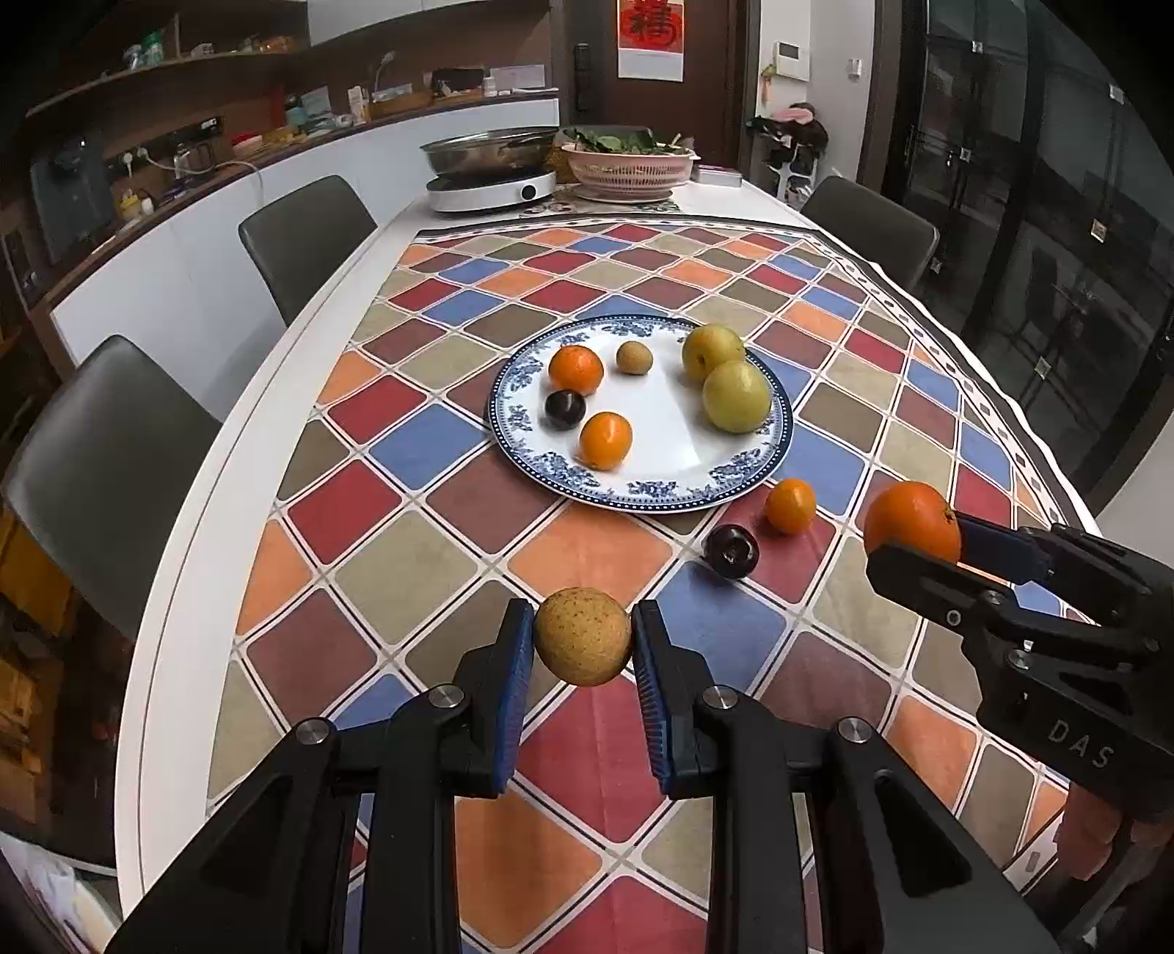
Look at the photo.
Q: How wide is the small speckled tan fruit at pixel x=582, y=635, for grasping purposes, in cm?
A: 2.4 cm
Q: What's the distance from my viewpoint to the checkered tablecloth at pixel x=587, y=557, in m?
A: 0.247 m
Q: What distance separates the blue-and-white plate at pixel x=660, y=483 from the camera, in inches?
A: 10.5 in
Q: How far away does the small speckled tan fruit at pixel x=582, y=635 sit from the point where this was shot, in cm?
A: 10.5 cm
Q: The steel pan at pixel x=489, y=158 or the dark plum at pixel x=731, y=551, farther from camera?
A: The steel pan
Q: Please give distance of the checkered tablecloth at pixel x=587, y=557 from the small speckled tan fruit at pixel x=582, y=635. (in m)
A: 0.143 m
